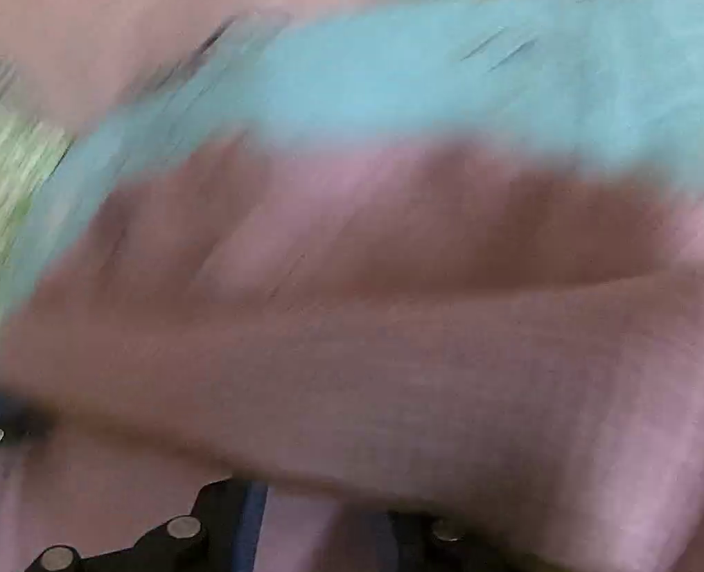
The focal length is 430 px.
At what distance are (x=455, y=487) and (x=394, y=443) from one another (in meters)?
0.015

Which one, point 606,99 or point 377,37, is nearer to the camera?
point 606,99

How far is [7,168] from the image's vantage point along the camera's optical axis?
1.346ft

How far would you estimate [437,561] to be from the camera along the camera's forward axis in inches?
2.58

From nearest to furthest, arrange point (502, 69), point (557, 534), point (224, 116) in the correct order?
point (557, 534)
point (502, 69)
point (224, 116)

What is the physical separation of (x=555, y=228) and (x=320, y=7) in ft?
0.647

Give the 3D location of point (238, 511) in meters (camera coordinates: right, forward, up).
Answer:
(-0.024, 0.080, -0.048)

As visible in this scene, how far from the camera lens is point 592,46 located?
0.120 metres

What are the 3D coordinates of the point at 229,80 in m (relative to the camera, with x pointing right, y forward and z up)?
(-0.069, 0.228, 0.125)

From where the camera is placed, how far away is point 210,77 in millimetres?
244

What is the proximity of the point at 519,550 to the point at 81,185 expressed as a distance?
0.402m

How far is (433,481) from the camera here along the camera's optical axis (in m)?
0.077

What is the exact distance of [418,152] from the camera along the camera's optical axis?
145mm

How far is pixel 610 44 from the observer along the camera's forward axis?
0.381 feet

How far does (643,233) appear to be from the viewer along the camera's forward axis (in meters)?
0.096

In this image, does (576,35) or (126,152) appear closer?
(576,35)

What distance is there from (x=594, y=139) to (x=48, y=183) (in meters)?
0.524
